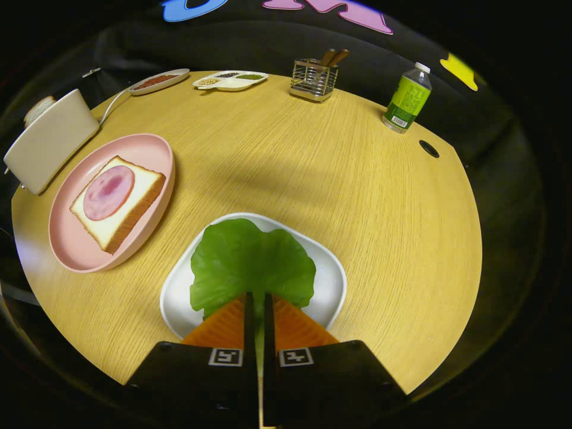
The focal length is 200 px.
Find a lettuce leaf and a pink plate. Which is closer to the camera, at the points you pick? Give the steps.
Lettuce leaf: at (248, 261), depth ≈ 15.5 cm
Pink plate: at (144, 149), depth ≈ 23.2 cm
Depths: 15.5 < 23.2
Answer: lettuce leaf
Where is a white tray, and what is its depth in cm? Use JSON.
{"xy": [331, 280], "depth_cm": 16.5}
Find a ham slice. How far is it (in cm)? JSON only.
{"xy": [109, 191], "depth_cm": 18.2}
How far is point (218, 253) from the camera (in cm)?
15.8
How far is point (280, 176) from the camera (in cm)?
22.6
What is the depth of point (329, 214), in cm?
20.3
